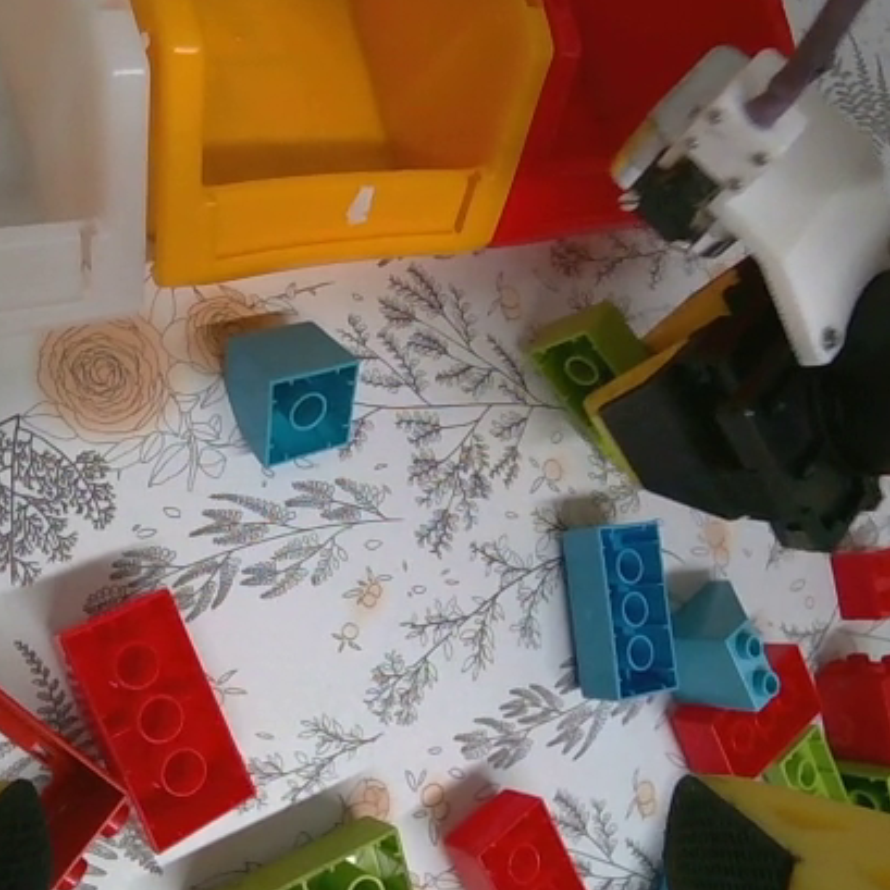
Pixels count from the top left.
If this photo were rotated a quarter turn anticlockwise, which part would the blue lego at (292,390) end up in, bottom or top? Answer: bottom
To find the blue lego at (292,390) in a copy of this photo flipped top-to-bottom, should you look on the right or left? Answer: left
